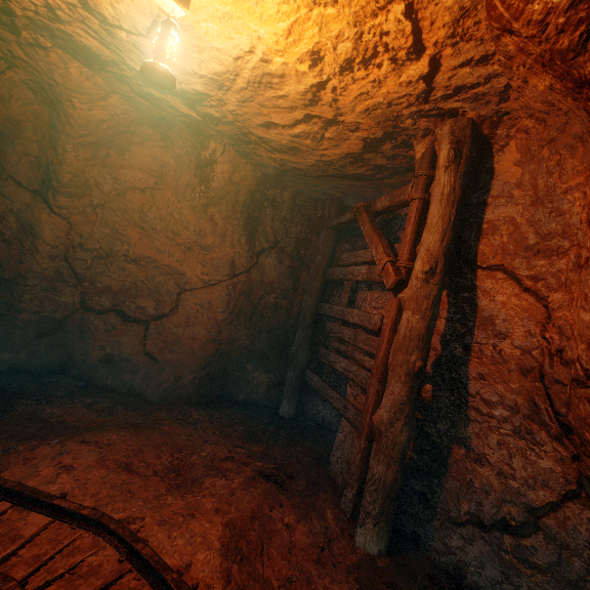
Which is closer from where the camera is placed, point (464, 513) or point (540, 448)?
point (540, 448)

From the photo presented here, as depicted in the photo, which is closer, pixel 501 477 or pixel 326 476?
pixel 501 477

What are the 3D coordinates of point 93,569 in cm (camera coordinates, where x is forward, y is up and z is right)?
(242, -199, -146)

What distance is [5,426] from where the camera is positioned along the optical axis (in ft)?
14.0

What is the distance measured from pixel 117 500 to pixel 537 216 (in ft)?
15.6

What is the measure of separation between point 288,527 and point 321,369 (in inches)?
154

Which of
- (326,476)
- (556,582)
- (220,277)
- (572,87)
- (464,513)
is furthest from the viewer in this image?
(220,277)

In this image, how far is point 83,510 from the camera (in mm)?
2825

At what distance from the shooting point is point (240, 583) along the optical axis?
8.66 feet

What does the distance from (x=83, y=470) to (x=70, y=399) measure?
2.35 meters

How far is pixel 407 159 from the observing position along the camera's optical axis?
14.8 ft

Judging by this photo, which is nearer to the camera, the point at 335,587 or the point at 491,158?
the point at 335,587

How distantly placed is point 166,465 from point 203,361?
234 cm

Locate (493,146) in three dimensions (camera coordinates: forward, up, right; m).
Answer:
(3.41, 1.57, 2.10)

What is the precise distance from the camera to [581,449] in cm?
244

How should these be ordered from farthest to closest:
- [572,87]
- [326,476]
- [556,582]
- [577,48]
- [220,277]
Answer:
[220,277] > [326,476] > [556,582] > [572,87] > [577,48]

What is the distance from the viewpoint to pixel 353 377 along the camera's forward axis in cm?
473

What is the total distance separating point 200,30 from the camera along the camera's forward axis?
294 cm

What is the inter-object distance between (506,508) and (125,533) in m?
3.33

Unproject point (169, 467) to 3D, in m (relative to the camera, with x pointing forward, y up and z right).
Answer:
(3.94, -2.05, -1.49)

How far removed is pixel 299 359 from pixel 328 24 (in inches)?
209

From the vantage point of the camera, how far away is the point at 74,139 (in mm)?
5013

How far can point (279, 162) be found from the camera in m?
5.53
